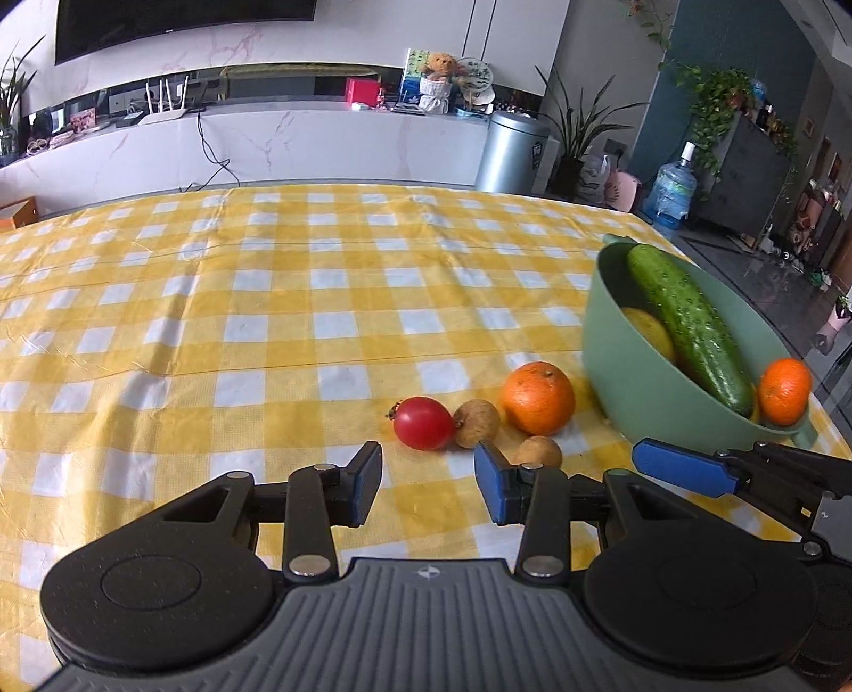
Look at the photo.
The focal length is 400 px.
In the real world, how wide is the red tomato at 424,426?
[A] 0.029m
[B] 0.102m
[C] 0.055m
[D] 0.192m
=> A
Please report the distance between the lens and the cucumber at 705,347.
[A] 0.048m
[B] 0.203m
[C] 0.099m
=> B
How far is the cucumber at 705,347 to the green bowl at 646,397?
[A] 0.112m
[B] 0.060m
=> B
